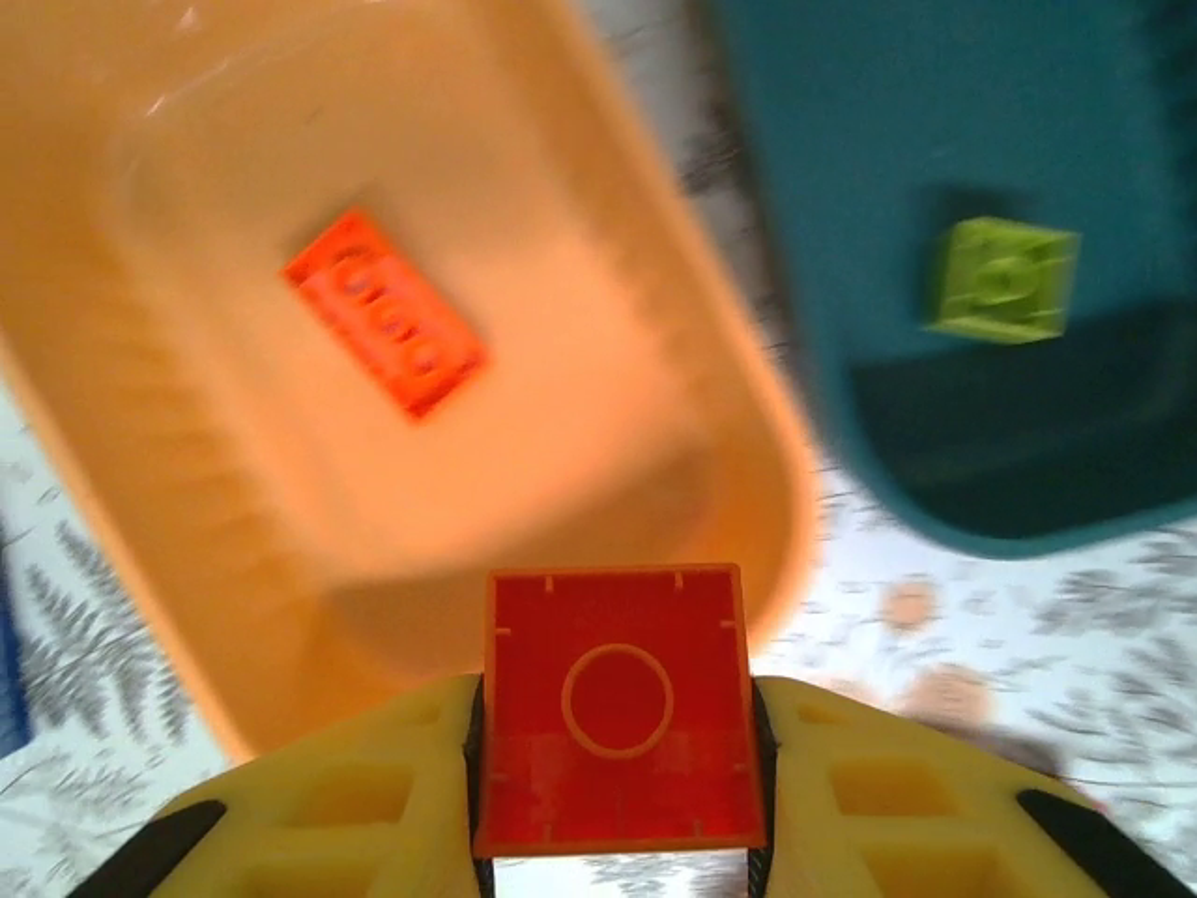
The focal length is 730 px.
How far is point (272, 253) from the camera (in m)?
0.234
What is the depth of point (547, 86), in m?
0.209
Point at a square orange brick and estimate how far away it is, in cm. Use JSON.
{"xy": [618, 698], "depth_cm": 8.2}
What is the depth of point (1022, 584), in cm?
24.9
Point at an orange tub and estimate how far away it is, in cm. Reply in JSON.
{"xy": [749, 401], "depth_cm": 17.9}
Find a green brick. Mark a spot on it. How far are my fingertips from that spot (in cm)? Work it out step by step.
Where the fingertips would meet: at (618, 716), depth ≈ 9.4 cm
Green brick: at (1005, 279), depth ≈ 22.2 cm
Ahead = object depth - fingertip depth = 22.2 - 9.4 = 12.8 cm
Right of the fingertips ≈ 12.1 cm
Down from the fingertips ≈ -8.7 cm
Distance = √(ahead² + right² + down²) = √(12.8² + 12.1² + (-8.7)²) = 19.6 cm
